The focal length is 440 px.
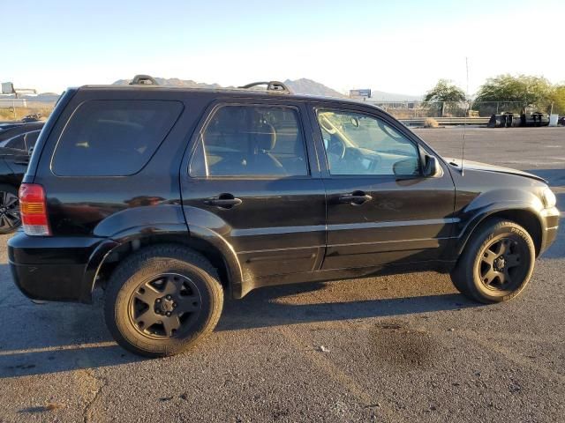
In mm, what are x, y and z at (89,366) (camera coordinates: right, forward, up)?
(-1342, 3053, -1078)

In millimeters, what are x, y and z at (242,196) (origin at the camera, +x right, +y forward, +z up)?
(-287, 3135, 110)

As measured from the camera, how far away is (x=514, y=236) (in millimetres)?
3887

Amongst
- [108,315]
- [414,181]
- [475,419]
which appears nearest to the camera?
[475,419]

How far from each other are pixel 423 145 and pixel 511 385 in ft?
6.21

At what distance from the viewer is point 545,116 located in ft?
119

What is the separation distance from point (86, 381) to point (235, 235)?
4.47 feet

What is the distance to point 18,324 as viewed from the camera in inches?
142

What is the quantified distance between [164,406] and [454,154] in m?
15.2

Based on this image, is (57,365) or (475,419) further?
(57,365)

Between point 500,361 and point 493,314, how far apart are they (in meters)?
0.80

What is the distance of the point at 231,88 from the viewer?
3473mm

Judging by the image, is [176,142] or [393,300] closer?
[176,142]

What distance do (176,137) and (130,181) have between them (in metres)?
0.44

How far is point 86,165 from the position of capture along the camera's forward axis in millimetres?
2945

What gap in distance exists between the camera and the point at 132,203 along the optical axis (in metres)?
2.94

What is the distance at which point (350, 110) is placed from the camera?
141 inches

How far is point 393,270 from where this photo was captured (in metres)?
3.77

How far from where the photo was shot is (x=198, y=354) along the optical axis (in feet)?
10.5

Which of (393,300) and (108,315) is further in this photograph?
(393,300)

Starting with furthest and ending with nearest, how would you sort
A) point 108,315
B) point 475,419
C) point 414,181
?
1. point 414,181
2. point 108,315
3. point 475,419

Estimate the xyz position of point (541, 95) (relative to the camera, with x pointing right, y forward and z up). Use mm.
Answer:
(30875, 52281, 13833)

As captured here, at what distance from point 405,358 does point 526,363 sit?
83cm
